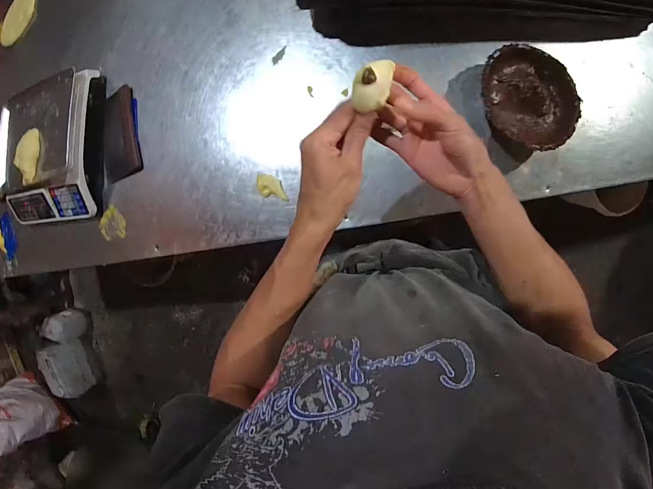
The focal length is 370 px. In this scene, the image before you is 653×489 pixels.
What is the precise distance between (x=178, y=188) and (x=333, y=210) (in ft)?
1.528

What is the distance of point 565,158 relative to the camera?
1.969 feet

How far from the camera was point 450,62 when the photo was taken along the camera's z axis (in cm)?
60.8

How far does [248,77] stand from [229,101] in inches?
2.37

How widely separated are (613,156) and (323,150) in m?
0.675

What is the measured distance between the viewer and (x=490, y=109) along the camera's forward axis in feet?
1.794

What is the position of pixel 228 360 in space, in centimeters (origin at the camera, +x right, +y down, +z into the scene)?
(-11.3, 13.1, 38.7)

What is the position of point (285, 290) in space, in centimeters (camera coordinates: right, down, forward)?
(-4.3, 4.8, 37.9)

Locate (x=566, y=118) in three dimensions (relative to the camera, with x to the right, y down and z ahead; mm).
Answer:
(430, -226, 525)

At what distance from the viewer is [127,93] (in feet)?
2.223

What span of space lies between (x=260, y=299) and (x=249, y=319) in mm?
28

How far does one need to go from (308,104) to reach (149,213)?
40.4 centimetres

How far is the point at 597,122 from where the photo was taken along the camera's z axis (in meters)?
0.582

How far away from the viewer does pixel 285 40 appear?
637 millimetres

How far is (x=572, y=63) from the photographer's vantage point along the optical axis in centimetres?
55.8

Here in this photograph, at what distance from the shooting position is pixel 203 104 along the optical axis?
0.673 metres

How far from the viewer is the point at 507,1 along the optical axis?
0.511 m
